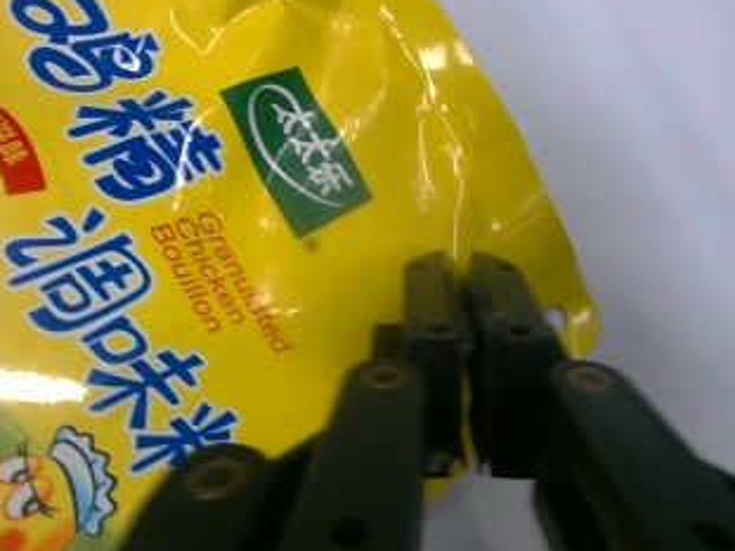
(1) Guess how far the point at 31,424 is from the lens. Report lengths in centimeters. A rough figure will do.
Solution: Estimated at 9 cm.
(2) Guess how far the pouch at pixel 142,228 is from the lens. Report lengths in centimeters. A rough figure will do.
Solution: Estimated at 10 cm.
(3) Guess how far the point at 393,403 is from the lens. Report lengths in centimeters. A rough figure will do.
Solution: Estimated at 6 cm.
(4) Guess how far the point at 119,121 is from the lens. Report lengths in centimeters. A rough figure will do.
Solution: Estimated at 10 cm.
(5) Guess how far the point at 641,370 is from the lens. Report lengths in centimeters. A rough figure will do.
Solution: Estimated at 11 cm.
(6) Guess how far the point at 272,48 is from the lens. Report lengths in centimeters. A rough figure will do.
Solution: Estimated at 9 cm.
